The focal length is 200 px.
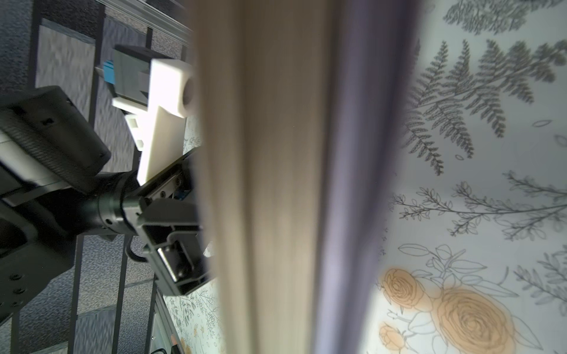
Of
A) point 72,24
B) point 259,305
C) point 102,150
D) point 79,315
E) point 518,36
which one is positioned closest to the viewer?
point 259,305

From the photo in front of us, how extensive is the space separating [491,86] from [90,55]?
28.77 inches

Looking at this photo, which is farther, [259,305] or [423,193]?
[423,193]

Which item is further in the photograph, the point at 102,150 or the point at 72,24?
the point at 72,24

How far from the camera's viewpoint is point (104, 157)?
0.157 meters

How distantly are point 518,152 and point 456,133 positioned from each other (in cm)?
2.8

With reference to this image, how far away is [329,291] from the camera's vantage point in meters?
0.088

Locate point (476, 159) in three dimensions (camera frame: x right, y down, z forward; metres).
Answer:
(0.110, -0.010, 0.114)

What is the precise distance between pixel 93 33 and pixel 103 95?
5.19 inches

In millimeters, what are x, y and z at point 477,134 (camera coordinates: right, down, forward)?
(110, -24, 114)

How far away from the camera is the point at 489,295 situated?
4.36 inches

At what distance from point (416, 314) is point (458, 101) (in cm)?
13.2

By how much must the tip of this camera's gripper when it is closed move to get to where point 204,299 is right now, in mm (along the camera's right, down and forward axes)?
(-115, 108, 183)

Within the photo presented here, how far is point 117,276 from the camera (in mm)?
595

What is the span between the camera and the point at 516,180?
0.104m

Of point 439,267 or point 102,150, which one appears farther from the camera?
point 102,150

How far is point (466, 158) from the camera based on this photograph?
117mm

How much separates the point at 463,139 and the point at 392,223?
65mm

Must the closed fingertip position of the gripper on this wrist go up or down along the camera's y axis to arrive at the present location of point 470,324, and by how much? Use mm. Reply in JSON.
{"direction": "down", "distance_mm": 30}

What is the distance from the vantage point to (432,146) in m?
0.128

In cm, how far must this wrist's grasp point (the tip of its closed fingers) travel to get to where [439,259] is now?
10.3

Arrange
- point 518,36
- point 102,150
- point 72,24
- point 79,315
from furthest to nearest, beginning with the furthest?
point 79,315 > point 72,24 > point 102,150 > point 518,36

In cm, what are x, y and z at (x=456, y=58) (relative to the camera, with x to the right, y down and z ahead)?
(10.2, -6.7, 11.9)

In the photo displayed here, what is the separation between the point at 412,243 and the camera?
136 millimetres

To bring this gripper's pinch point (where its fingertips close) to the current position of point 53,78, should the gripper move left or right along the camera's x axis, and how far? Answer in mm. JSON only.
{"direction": "left", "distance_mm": 525}

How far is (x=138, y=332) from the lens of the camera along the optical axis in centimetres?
66.5

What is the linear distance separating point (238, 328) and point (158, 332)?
2.301 feet
